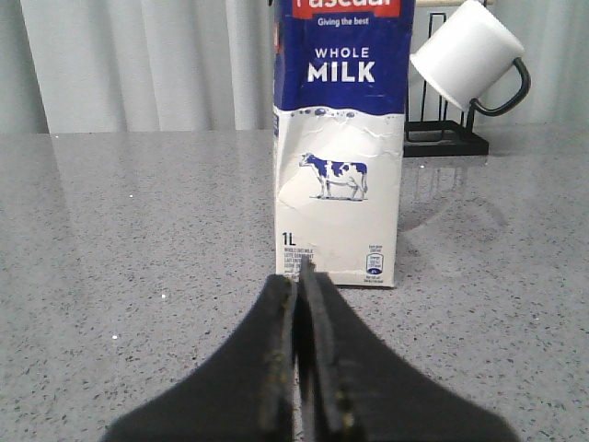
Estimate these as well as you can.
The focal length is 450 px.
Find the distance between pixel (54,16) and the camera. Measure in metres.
0.643m
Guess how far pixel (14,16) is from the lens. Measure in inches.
25.6in
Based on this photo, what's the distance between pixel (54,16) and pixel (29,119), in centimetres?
16.5cm
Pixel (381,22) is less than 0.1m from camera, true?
no
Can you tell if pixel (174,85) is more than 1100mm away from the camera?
no
